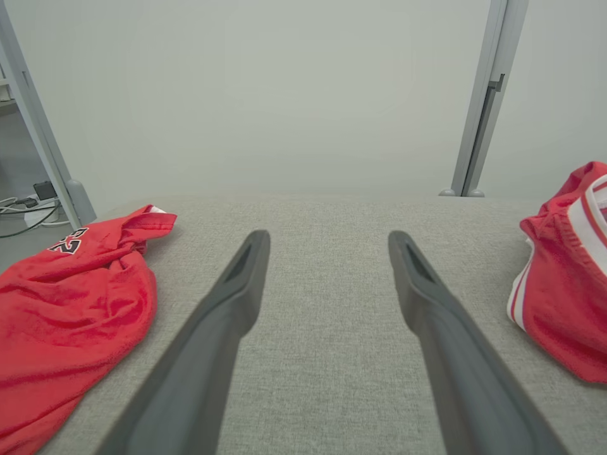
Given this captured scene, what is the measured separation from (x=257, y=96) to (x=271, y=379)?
2.022 feet

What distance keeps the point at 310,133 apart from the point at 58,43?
1.895ft

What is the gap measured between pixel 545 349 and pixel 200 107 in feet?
2.470

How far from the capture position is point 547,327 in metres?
0.197

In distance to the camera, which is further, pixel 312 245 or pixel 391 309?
pixel 312 245

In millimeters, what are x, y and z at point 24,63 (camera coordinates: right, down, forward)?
(-640, -377, 734)

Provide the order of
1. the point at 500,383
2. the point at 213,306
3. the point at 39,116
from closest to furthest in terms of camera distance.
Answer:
the point at 500,383
the point at 213,306
the point at 39,116

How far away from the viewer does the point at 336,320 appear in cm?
25.1

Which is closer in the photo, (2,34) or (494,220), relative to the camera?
(494,220)

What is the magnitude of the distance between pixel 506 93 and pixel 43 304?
2.579 ft

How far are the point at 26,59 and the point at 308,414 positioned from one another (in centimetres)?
95.7

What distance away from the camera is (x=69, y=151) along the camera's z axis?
84.7cm

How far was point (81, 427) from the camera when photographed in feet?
0.670

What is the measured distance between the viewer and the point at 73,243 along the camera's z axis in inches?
13.32

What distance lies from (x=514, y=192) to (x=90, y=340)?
2.761ft

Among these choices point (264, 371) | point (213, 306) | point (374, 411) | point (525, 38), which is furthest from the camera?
point (525, 38)

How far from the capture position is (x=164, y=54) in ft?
2.197

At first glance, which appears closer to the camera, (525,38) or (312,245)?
(312,245)

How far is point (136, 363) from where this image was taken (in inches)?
9.40

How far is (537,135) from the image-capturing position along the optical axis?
2.053 ft

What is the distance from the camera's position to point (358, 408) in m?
0.195

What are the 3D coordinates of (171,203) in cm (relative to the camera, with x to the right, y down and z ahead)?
(-19.0, -3.6, 47.1)

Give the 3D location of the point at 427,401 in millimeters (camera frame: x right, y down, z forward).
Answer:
(79, 113, 193)
